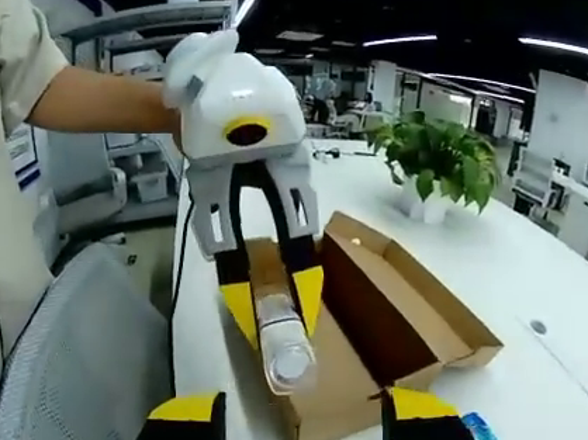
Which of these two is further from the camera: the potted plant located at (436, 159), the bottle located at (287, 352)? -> The potted plant, by depth.
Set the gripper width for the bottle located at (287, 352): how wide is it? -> 2.6cm
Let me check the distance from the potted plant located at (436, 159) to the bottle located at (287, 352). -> About 65.9cm apart.
